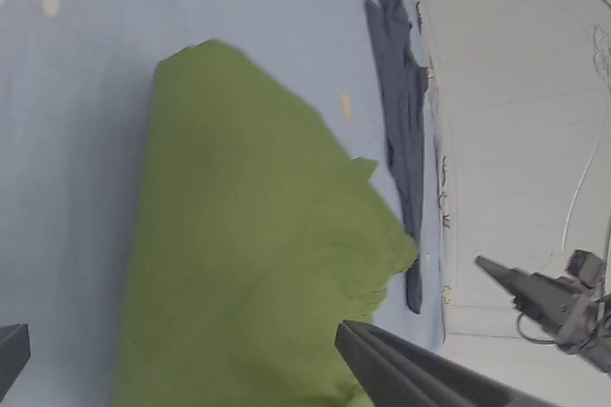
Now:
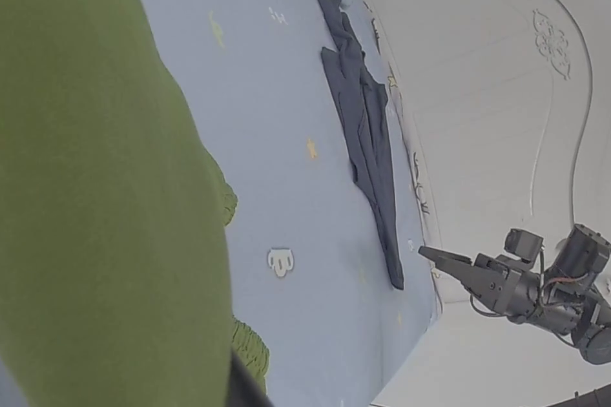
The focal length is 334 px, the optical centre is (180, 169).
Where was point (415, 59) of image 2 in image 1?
[460, 53]
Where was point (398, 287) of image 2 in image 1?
[414, 310]
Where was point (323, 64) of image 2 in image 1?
[366, 16]
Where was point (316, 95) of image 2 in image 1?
[357, 44]
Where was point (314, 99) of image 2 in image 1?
[354, 47]
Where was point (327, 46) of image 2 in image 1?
[372, 0]
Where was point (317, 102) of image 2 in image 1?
[357, 52]
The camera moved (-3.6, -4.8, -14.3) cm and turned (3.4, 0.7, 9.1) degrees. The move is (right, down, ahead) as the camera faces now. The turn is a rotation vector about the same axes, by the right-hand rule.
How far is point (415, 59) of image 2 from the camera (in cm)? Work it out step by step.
Same point in image 1: (460, 53)
Lens distortion: too large to triangulate
Depth: about 95.9 cm
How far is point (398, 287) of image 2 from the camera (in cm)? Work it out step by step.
Same point in image 1: (414, 310)
Lens distortion: too large to triangulate
Depth: about 59.4 cm
